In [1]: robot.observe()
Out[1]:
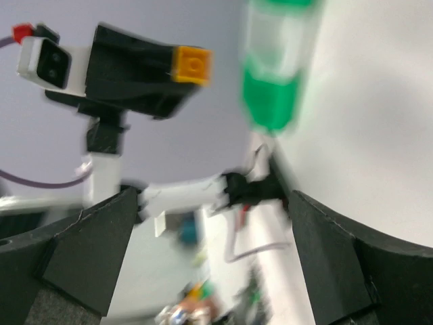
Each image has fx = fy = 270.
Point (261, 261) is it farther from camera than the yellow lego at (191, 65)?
yep
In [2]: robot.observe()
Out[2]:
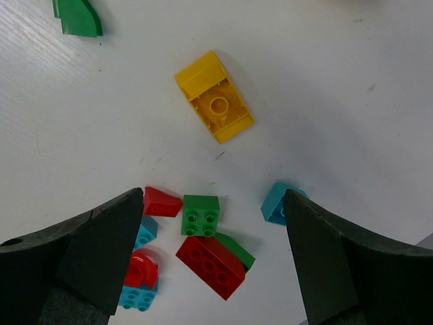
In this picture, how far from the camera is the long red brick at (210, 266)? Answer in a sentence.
In camera coordinates, the long red brick at (210, 266) has a depth of 24.6 cm.
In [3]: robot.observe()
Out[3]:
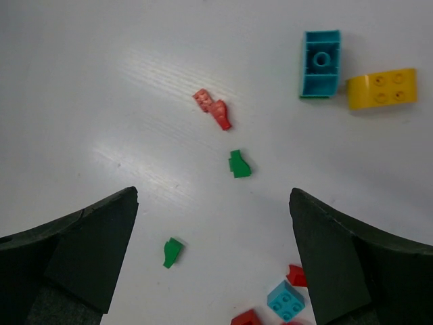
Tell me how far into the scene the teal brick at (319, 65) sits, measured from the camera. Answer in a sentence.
The image puts the teal brick at (319, 65) at a depth of 25.9 cm.
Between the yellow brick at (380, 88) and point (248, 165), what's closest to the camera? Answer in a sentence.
Of point (248, 165) and the yellow brick at (380, 88), the one nearer the lens is the yellow brick at (380, 88).
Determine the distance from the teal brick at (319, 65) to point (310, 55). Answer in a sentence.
The estimated distance from point (310, 55) to the teal brick at (319, 65) is 1.4 cm.
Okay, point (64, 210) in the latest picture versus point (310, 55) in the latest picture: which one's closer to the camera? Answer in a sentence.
Of point (64, 210) in the latest picture and point (310, 55) in the latest picture, the lower depth value goes to point (310, 55) in the latest picture.
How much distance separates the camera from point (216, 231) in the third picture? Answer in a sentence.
The depth of point (216, 231) in the third picture is 33.5 cm.
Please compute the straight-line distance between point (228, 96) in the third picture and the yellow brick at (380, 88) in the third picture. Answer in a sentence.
A string stretched from point (228, 96) in the third picture to the yellow brick at (380, 88) in the third picture would measure 15.7 cm.
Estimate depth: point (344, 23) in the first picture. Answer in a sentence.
The image puts point (344, 23) in the first picture at a depth of 37.3 cm.
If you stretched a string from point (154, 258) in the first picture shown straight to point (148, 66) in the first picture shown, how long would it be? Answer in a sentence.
The distance separating point (154, 258) in the first picture shown and point (148, 66) in the first picture shown is roughly 267.6 cm.
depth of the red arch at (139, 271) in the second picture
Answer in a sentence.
The red arch at (139, 271) in the second picture is at a depth of 25.9 cm.
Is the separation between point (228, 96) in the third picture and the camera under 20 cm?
nope
